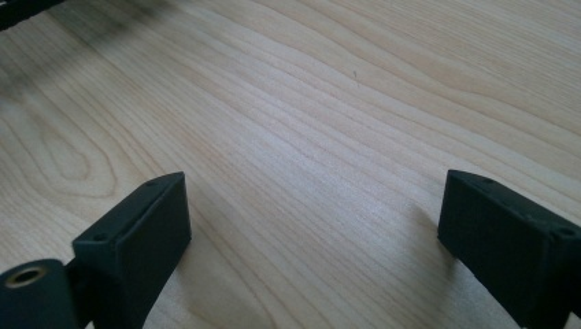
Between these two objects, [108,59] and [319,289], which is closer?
[319,289]

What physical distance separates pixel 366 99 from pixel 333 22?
0.165ft

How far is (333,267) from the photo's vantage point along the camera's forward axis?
0.308ft

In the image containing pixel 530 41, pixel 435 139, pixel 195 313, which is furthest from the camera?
pixel 530 41

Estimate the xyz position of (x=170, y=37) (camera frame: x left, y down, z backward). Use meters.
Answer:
(0.057, -0.061, -0.143)

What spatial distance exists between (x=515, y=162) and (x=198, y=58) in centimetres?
13.9

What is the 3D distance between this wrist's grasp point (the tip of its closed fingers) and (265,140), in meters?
0.024

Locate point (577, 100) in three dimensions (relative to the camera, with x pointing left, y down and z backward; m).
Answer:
(-0.123, -0.027, -0.127)

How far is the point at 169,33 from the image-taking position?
0.472ft

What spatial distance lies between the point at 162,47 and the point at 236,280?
111 mm

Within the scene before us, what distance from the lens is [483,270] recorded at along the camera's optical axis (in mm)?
72

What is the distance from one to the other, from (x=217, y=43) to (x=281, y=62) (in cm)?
3.3

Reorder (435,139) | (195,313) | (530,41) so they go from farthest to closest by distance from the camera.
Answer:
(530,41), (435,139), (195,313)

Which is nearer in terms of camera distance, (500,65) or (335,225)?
(335,225)

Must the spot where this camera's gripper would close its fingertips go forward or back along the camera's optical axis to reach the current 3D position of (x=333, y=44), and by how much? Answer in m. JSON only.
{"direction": "forward", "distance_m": 0.029}

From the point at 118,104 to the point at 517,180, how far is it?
159 millimetres

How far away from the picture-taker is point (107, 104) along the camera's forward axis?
0.123 meters

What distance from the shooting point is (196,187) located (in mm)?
106

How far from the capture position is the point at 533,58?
0.138 metres

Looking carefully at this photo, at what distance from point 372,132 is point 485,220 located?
5.6cm

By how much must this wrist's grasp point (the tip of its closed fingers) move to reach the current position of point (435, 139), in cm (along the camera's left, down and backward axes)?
(-4.8, -1.6, -0.5)

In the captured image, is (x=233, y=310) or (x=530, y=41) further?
(x=530, y=41)

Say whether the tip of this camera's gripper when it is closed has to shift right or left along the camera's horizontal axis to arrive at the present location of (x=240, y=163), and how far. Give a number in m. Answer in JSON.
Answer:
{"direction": "left", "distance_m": 0.027}

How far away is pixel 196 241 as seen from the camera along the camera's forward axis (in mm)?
97

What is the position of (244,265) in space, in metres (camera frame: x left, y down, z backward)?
(0.014, 0.032, -0.094)

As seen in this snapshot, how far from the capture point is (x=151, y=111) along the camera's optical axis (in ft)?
0.399

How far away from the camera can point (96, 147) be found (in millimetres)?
114
